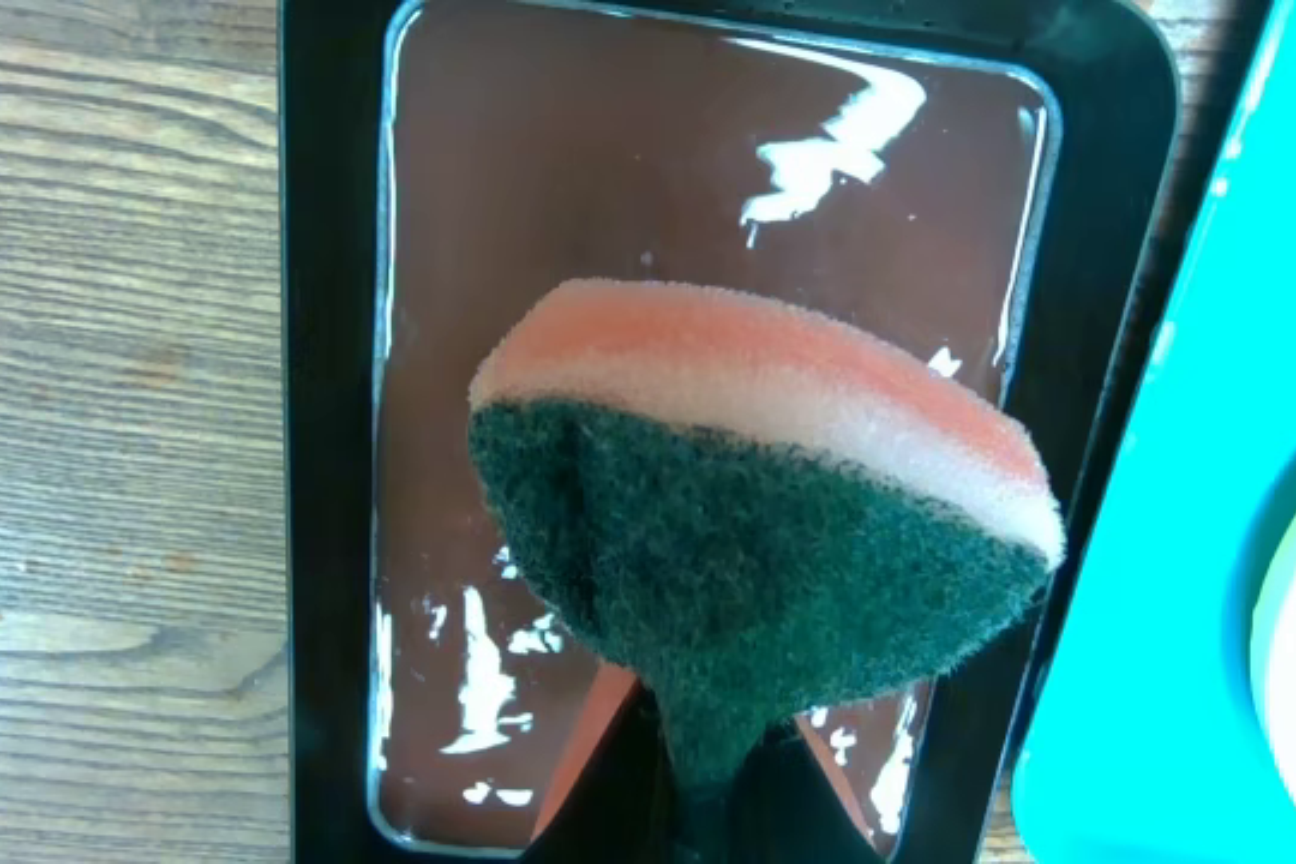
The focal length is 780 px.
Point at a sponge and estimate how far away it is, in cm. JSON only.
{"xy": [771, 502], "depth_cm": 6.0}
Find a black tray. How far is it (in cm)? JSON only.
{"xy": [1086, 44], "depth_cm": 17.7}
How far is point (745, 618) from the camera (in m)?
0.066
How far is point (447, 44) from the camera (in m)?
0.191
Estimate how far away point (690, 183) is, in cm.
20.2
